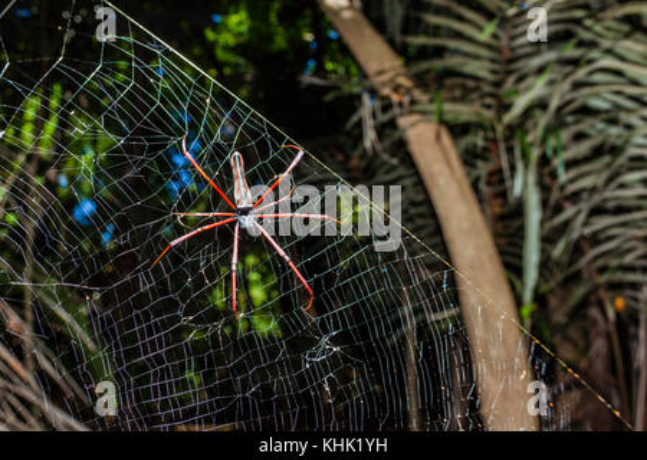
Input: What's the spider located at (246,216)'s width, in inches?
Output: about 3.2in
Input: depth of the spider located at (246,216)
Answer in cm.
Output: about 33.0cm
